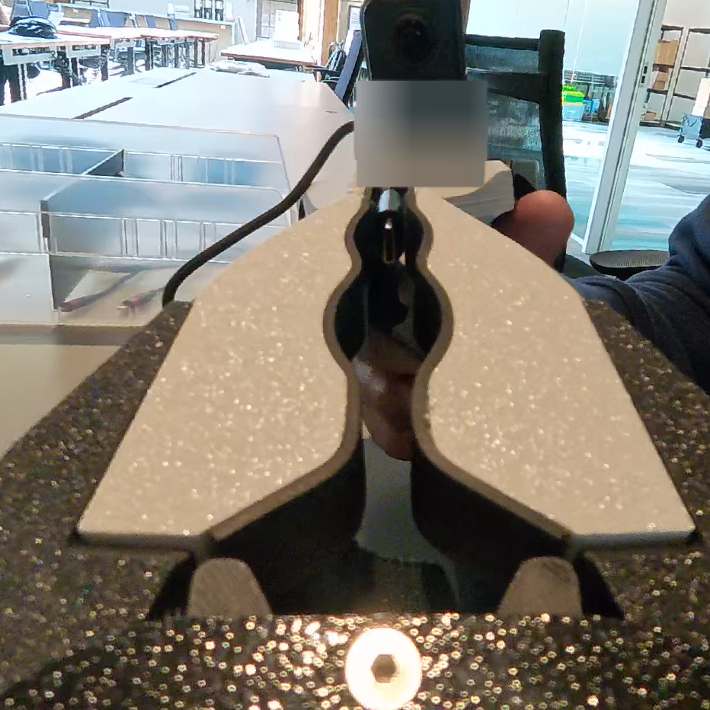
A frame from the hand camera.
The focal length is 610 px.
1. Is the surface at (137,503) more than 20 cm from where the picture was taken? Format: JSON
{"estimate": false}
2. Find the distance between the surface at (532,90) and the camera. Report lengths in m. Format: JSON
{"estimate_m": 0.965}
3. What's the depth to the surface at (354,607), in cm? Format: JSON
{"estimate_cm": 24.2}
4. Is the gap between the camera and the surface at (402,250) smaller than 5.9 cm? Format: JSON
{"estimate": false}
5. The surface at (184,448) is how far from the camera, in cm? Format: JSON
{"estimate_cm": 7.5}
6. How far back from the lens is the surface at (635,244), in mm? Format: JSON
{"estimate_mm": 3324}
